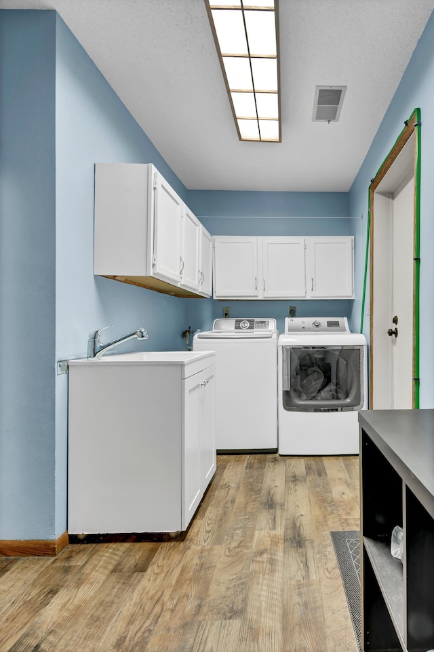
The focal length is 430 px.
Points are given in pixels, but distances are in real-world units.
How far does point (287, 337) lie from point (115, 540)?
1.96 meters

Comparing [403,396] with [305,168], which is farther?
[305,168]

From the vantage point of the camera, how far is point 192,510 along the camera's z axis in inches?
83.1

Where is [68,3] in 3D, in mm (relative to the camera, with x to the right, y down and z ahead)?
(-649, -1403, 1857)

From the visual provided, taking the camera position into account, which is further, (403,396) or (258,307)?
(258,307)

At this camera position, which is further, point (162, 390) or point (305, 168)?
point (305, 168)

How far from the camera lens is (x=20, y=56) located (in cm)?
189

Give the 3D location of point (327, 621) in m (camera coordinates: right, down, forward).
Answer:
(0.36, 0.96, 1.38)

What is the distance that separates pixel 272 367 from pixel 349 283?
125 cm

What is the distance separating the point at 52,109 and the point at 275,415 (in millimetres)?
2563

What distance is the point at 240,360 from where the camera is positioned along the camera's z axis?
341 centimetres

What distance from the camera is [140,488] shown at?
197 cm

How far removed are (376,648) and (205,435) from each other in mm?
1464

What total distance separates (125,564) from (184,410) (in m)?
0.67

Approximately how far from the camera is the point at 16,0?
1.83 meters

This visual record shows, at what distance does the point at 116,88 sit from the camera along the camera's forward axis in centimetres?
252

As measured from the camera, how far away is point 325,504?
2.35 metres

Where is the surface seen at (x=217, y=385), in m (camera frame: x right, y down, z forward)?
(0.00, 0.47, 3.39)

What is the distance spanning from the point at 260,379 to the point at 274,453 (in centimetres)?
62

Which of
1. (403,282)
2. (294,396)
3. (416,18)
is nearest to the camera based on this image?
(416,18)

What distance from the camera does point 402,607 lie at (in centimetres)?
89

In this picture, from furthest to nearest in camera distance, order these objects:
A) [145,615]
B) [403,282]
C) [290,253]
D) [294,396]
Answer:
1. [290,253]
2. [294,396]
3. [403,282]
4. [145,615]

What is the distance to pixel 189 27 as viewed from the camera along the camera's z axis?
200cm
